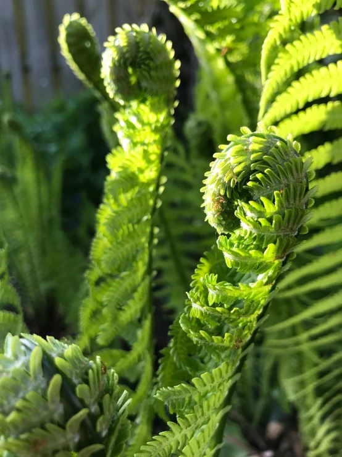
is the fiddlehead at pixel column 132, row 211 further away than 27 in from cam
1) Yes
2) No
2
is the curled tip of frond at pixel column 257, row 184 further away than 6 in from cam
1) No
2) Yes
2
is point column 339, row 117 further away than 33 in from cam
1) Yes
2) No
2
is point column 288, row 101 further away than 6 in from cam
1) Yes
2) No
1
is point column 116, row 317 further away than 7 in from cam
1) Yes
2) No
1
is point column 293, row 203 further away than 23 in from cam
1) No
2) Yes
1
